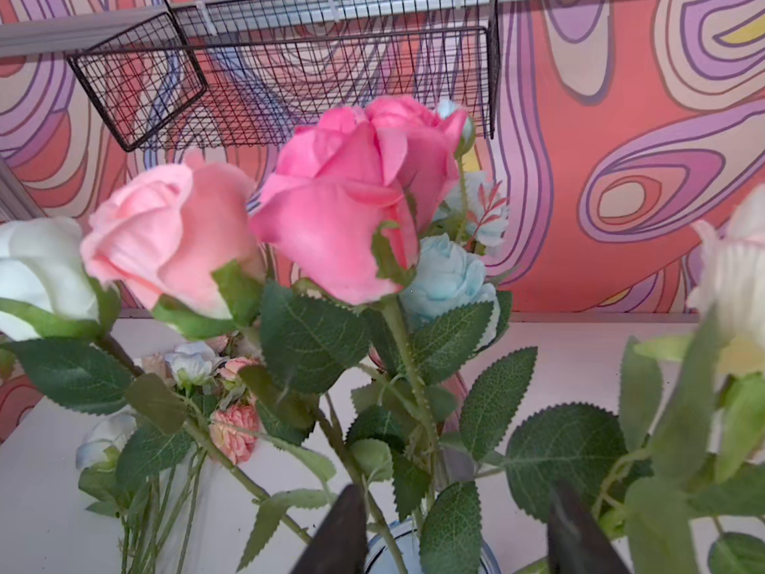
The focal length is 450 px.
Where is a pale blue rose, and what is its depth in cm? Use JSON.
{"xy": [449, 282], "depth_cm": 22.2}
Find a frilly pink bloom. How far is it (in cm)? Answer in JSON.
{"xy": [342, 179], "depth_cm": 13.9}
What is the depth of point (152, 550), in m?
0.507
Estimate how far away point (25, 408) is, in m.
0.755
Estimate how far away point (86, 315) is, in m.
0.204
